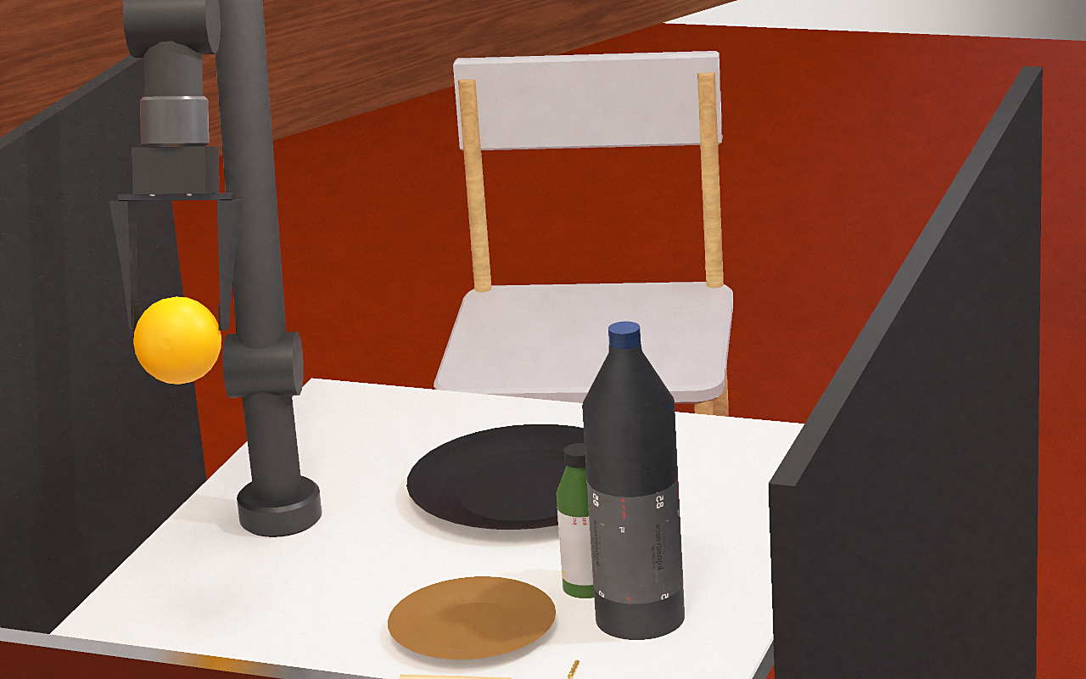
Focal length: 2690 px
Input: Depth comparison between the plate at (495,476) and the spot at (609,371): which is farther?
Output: The plate at (495,476).
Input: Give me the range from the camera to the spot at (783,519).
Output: 6.4 ft.
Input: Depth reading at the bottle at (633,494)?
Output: 8.3 ft.
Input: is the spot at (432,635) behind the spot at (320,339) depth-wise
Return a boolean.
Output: False
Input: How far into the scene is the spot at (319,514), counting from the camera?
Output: 9.4 ft.
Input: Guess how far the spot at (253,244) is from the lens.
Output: 9.1 ft.
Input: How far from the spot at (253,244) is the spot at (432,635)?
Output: 1.5 ft.
